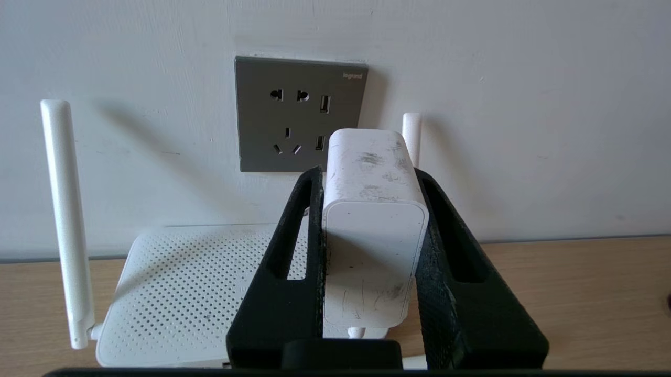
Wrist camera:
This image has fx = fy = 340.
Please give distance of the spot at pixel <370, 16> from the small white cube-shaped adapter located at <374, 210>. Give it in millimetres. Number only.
182
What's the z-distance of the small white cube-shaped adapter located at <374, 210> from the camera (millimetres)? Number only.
92
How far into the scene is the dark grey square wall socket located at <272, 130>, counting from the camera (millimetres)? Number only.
255
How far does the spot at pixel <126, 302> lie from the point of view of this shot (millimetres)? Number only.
241
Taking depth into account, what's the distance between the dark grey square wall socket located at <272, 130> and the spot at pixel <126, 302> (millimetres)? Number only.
161
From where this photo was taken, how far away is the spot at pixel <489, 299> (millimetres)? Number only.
74
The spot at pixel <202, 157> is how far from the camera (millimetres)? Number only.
265
